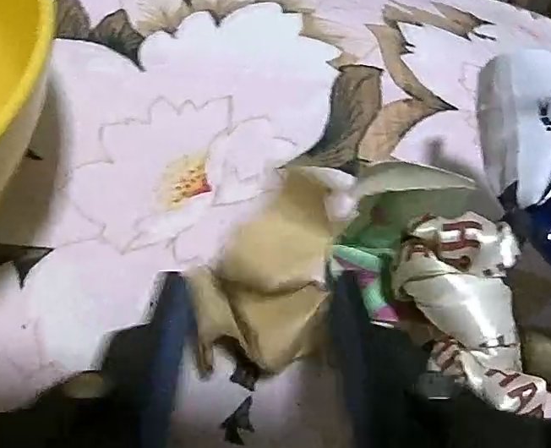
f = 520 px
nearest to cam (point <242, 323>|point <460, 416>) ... point <460, 416>
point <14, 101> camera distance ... 0.095 m
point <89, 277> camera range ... 0.135 m
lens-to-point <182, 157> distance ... 0.155 m
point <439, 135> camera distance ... 0.171 m
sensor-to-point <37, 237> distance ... 0.137 m
